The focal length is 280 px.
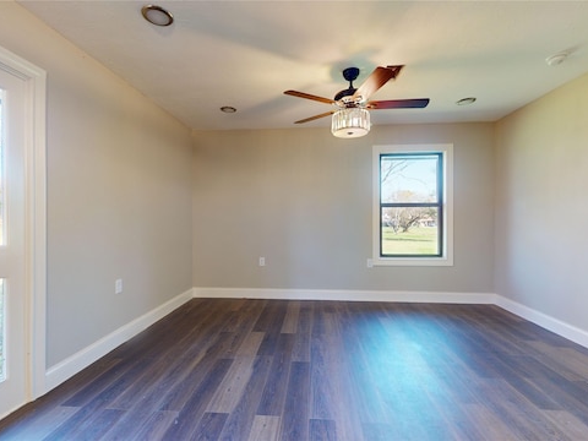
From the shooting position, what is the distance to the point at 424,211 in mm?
3786

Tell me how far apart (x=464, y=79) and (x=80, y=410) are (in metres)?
3.72

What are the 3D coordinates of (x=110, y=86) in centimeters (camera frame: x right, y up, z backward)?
(-154, 113, -230)

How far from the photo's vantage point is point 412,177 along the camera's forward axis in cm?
379

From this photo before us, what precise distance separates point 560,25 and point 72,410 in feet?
12.4

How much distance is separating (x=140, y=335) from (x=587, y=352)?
389 centimetres

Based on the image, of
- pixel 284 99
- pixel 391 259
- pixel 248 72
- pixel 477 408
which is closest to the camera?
pixel 477 408

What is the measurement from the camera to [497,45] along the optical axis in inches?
78.5

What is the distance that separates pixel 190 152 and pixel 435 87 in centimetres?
304

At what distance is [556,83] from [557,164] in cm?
74

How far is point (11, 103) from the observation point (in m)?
1.57

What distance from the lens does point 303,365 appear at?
2.08 metres

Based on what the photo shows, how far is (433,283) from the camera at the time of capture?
3.68m

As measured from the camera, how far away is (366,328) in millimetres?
2788

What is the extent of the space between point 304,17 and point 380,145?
230 centimetres

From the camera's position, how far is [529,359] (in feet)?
7.24

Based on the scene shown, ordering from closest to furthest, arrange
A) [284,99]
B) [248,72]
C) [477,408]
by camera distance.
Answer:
[477,408], [248,72], [284,99]

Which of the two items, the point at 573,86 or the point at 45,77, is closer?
the point at 45,77

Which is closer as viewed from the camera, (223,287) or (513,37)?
(513,37)

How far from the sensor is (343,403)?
5.44 ft

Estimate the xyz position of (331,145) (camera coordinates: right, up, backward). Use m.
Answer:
(0.51, 1.02, -3.76)

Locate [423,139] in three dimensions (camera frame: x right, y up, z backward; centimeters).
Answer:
(170, 107, -365)

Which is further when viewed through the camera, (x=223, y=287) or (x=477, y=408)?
(x=223, y=287)
